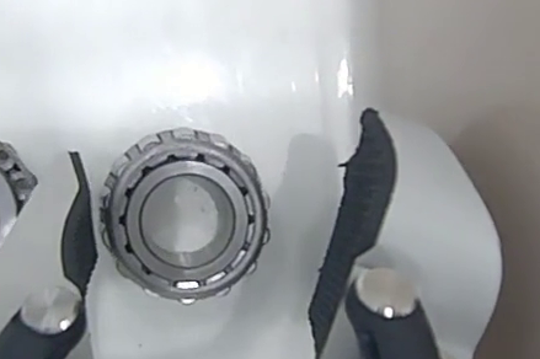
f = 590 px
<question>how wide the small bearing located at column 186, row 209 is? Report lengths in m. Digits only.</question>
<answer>0.036</answer>
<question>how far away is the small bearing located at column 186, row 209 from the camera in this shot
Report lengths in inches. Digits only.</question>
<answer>5.2</answer>
